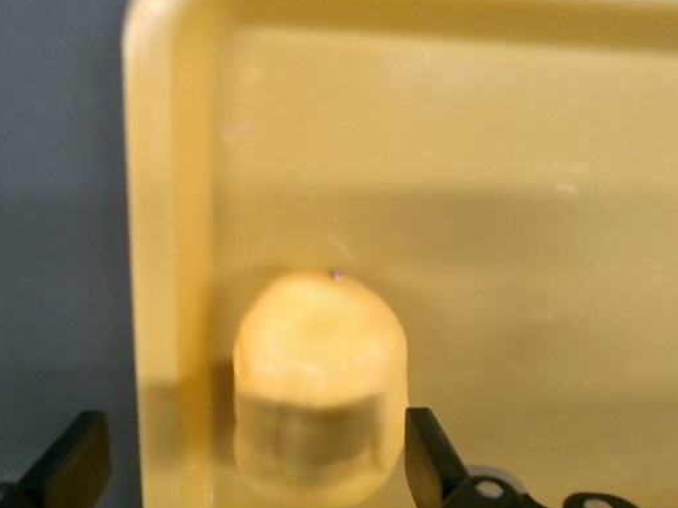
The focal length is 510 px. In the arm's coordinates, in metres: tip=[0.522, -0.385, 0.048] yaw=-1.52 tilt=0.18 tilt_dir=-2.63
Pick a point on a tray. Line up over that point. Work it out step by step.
Tray: at (459, 122)
Spot straight below the gripper: (257, 423)
Gap right in the image ≈ 0.082 m
Gap up in the image ≈ 0.100 m
Image right, in the arm's axes = (cos(yaw), sin(yaw)) = (cos(-1.52), sin(-1.52)) = (0.051, -0.999)
Image up, in the arm's axes = (-sin(yaw), cos(yaw)) = (0.999, 0.051)
Move = gap right · image right + gap up · image up = 0.082 · (0.051, -0.999) + 0.100 · (0.999, 0.051) = (0.104, -0.077) m
Goal = tip + move = (0.522, -0.385) + (0.104, -0.077) = (0.626, -0.462) m
Distance to move = √(0.104² + (-0.077)²) = 0.129 m
Lined up to begin with (within 0.02 m)? 0.129 ≥ 0.02, so no
